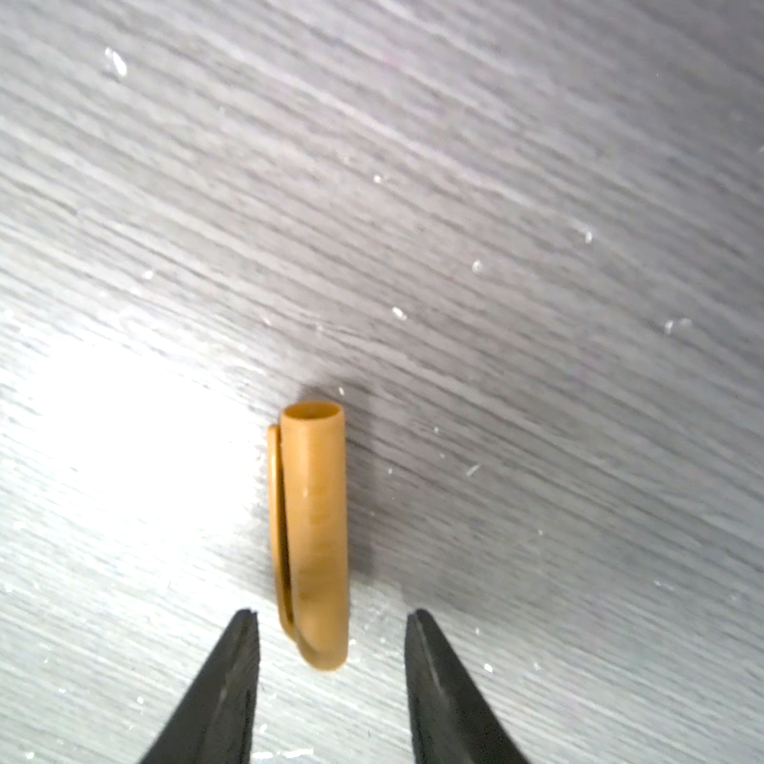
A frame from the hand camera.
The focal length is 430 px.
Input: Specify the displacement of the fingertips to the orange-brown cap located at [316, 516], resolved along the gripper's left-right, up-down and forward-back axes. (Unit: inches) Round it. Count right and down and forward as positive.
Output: 0, -1, 0
